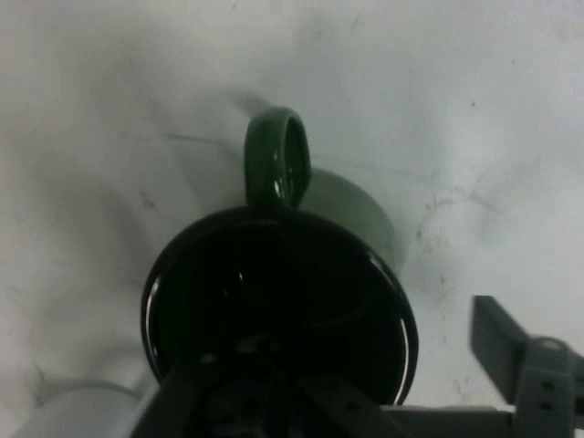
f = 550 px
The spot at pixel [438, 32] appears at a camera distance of 8.5 inches.
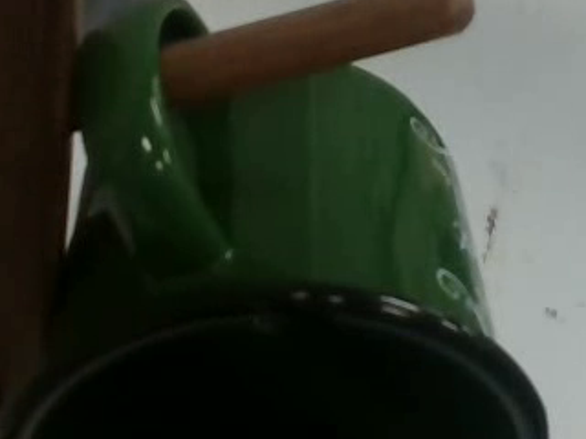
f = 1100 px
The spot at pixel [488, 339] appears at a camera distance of 6.9 inches.
